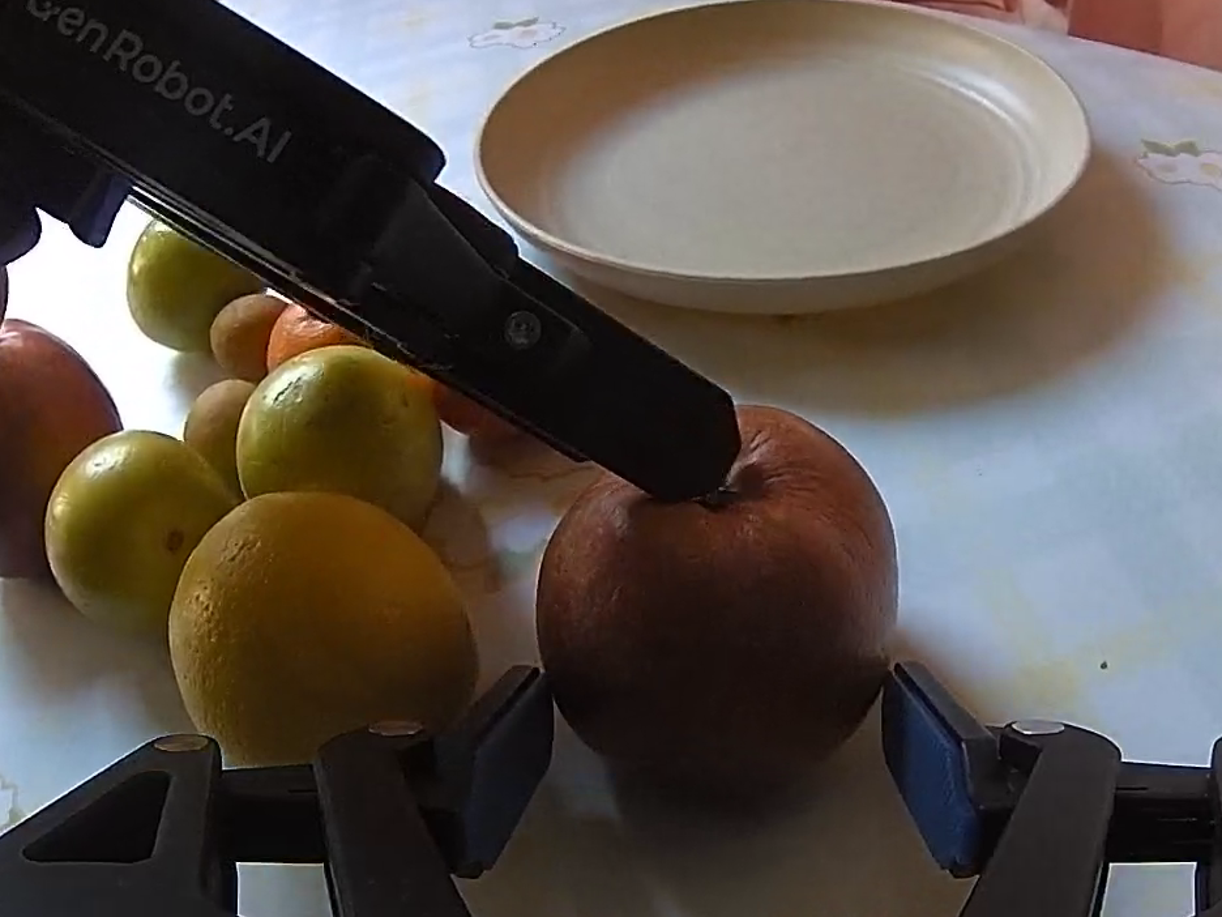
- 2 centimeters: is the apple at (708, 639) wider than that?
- yep
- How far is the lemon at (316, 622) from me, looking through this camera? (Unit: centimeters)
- 15.0 centimeters
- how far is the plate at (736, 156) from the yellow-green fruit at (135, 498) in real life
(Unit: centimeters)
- 22.1 centimeters
